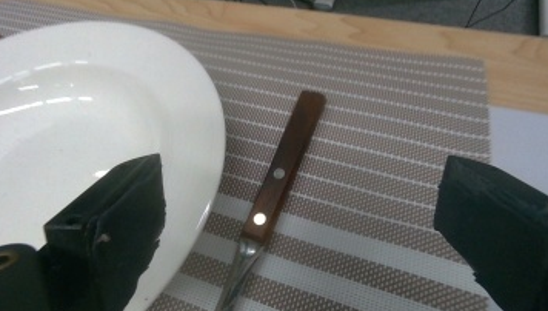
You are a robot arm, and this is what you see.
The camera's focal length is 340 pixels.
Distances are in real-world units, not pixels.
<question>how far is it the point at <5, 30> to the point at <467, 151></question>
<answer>36.6 cm</answer>
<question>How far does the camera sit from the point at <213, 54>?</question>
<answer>24.6 cm</answer>
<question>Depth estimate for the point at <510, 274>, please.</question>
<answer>7.1 cm</answer>
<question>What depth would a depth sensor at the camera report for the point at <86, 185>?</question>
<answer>18.3 cm</answer>
